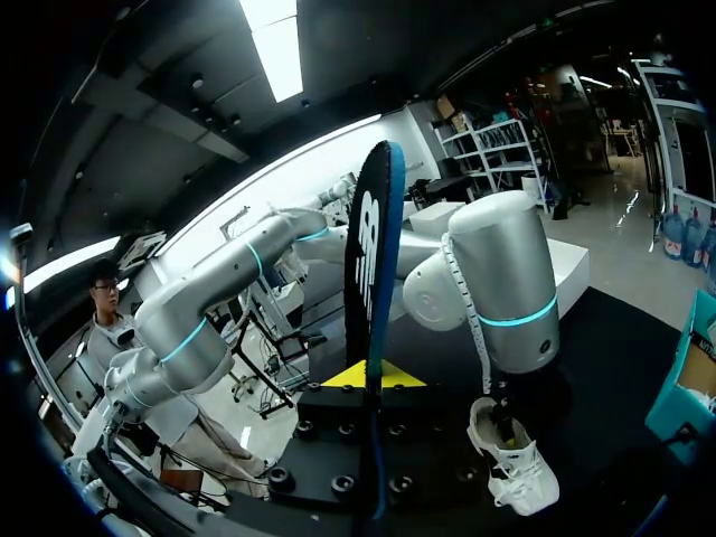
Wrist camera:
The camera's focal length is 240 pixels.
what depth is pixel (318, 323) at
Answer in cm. 125.3cm, roughly.
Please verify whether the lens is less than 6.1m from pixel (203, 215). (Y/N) Y
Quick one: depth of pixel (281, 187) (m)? About 4.170m from the camera.
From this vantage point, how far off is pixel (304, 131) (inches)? About 154.7in.
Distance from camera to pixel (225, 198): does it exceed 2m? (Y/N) Y
